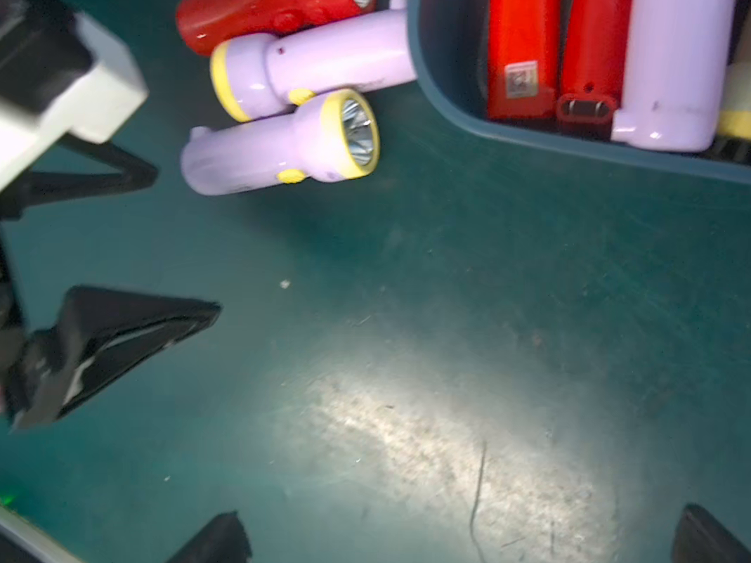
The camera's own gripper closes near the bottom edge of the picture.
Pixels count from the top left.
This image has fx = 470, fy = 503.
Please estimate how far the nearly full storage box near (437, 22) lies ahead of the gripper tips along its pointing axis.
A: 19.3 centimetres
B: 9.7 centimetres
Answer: A
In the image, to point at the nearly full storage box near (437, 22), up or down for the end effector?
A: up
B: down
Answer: A
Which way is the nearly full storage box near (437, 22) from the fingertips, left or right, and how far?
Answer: Left: 0.4 centimetres
